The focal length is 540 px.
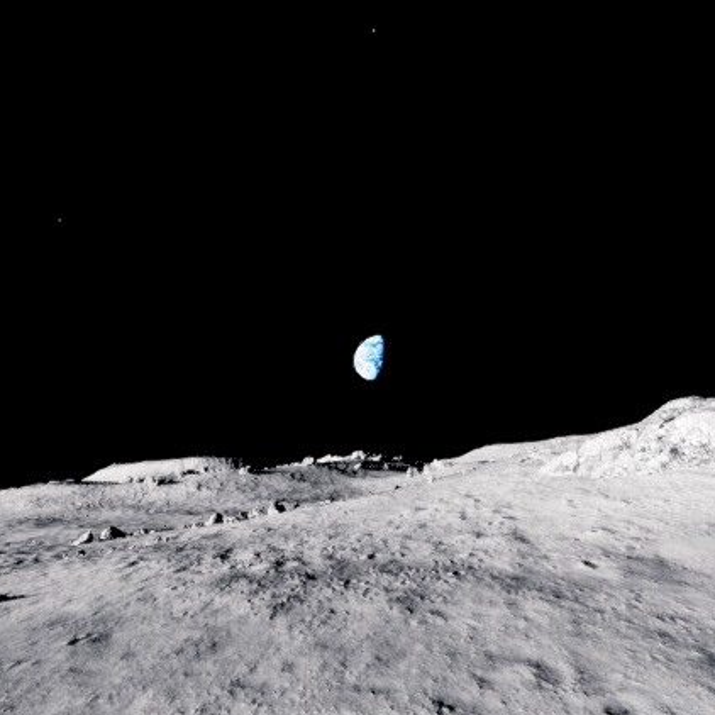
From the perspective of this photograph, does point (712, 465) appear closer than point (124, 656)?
No

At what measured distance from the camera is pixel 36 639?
14324mm

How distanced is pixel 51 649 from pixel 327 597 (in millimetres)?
6841

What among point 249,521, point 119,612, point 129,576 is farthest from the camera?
point 249,521

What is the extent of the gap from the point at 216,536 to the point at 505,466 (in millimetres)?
20548

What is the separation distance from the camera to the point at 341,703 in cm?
907

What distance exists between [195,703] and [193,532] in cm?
3454

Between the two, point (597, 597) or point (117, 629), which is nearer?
point (597, 597)

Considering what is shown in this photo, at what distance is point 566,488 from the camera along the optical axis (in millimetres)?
26519

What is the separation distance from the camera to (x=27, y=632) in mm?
15001

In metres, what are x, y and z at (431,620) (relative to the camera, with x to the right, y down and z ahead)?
(1.84, 6.59, 12.63)

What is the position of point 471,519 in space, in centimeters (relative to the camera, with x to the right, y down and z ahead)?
(551, 787, 2470)

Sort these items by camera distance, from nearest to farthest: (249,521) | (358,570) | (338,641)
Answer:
1. (338,641)
2. (358,570)
3. (249,521)

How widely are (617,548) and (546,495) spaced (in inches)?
397

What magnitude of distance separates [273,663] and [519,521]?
14307 millimetres

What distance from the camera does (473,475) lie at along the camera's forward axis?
1539 inches

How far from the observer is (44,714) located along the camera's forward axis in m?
9.85

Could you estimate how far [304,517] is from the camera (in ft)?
125

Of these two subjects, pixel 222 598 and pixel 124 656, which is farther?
pixel 222 598

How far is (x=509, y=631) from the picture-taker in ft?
37.4

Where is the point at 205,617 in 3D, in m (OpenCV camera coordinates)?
(-4.11, 7.25, 14.72)

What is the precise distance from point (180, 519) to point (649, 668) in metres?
79.1

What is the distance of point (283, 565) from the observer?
2090cm
